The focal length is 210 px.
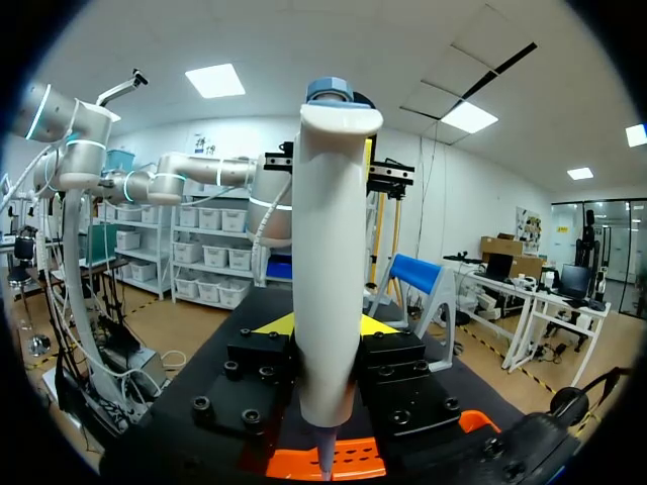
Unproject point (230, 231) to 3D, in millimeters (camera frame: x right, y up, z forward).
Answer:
(-1035, 52, 2118)

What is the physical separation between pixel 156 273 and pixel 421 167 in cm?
426.1

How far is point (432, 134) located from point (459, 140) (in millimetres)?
486

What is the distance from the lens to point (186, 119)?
2456mm

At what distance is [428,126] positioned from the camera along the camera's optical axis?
246.7 centimetres

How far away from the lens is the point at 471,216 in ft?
9.535

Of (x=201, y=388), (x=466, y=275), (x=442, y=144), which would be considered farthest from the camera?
(x=442, y=144)

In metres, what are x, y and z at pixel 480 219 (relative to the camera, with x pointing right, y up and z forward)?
(2.573, 0.286, 2.921)

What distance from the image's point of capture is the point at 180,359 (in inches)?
45.48

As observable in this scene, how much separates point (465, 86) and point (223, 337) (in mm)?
2626

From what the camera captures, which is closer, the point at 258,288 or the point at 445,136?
the point at 258,288

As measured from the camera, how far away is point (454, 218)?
288.4 centimetres

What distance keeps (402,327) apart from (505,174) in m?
4.221

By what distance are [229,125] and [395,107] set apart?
2.286m

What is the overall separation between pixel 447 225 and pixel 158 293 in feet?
14.122

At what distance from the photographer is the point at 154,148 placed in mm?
2459

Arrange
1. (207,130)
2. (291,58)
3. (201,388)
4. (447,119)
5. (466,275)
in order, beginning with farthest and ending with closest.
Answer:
(207,130) → (447,119) → (466,275) → (291,58) → (201,388)

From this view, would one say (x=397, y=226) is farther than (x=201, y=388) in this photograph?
Yes

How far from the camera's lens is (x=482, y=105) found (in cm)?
157.7

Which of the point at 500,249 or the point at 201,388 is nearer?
the point at 201,388

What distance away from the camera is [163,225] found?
2141mm

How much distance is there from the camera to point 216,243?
2558 millimetres

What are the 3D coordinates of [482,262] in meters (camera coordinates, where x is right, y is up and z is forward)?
(1.849, -0.304, 2.050)
